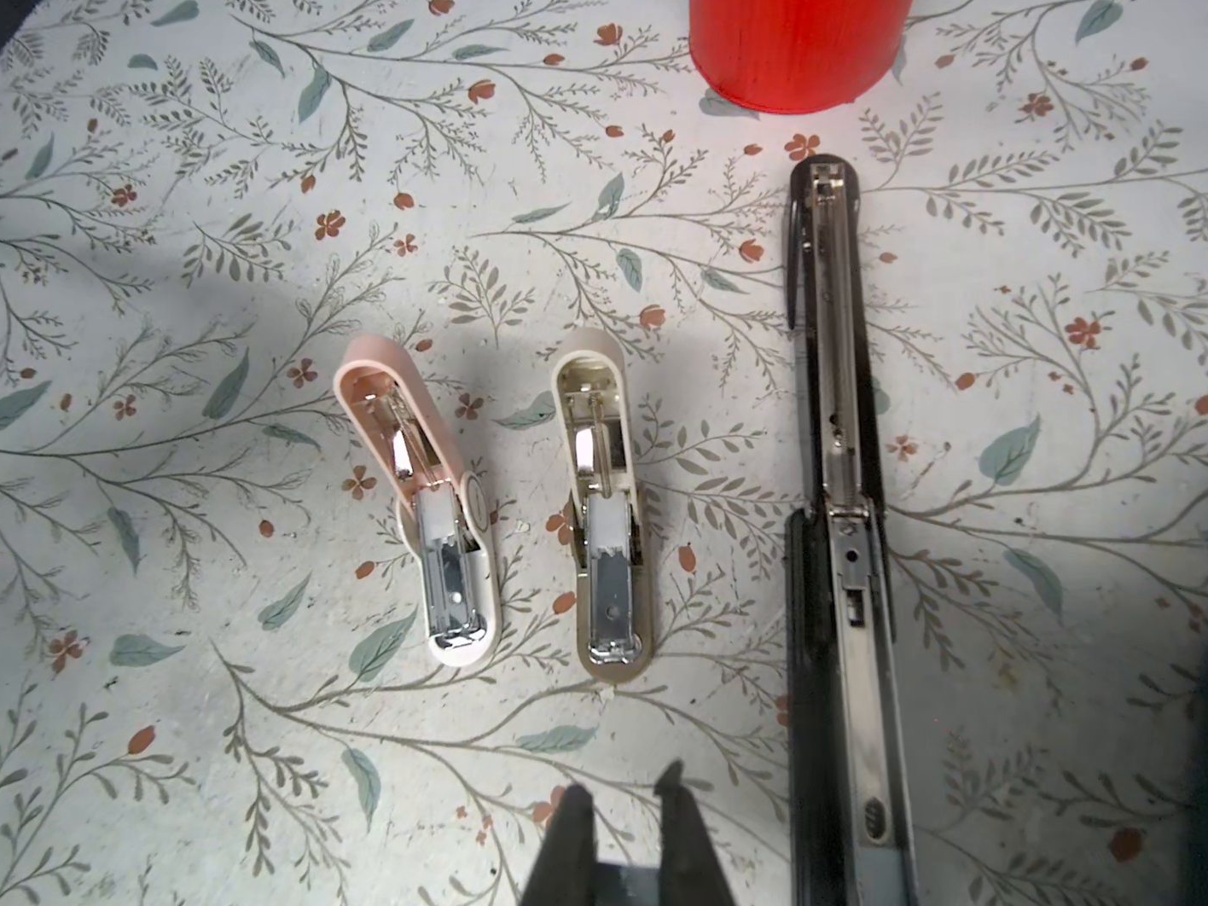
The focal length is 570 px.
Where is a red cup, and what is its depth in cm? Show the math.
Pixel: (787, 49)
Edges: (692, 52), (897, 52)
Span in the image = 897 - 692 = 205 px
True span ~ 9.6 cm
Depth = focal length * true span / span in the image = 570 * 9.6 / 205 = 26.7 cm
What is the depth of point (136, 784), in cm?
21.4
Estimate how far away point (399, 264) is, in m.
0.277
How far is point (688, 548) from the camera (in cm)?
21.9
